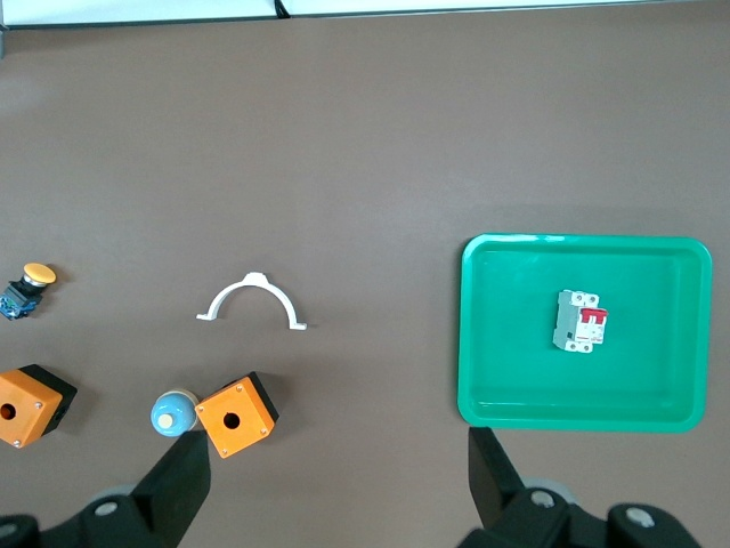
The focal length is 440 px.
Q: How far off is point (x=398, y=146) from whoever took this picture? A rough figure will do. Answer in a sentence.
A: Point (x=398, y=146) appears at a camera distance of 0.61 m.
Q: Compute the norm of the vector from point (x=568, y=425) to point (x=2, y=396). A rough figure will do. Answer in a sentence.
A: Point (x=568, y=425) and point (x=2, y=396) sit about 0.75 m from each other.
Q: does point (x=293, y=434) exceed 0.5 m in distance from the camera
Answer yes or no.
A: Yes.
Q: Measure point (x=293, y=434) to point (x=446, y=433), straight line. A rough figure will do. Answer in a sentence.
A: From point (x=293, y=434) to point (x=446, y=433) it is 0.22 m.
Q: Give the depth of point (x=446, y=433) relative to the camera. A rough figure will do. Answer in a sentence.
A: The camera sees point (x=446, y=433) at a depth of 0.62 m.
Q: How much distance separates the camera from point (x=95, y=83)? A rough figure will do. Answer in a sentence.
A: The image puts point (x=95, y=83) at a depth of 0.62 m.
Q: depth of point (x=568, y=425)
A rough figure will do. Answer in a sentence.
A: In camera coordinates, point (x=568, y=425) has a depth of 0.59 m.
